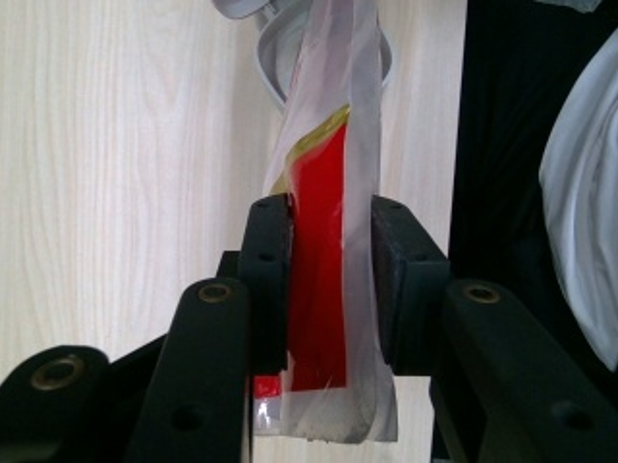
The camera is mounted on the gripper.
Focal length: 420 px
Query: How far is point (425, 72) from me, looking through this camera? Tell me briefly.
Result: The distance between the lens and point (425, 72) is 346 mm.
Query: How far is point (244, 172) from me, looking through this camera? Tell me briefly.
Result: The distance between the lens and point (244, 172) is 355 mm.
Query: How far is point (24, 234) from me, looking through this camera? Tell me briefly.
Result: The distance between the lens and point (24, 234) is 365 mm.
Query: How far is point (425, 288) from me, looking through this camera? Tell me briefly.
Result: The distance between the lens and point (425, 288) is 84 mm.
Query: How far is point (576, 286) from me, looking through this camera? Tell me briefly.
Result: The distance between the lens and point (576, 286) is 353 mm.
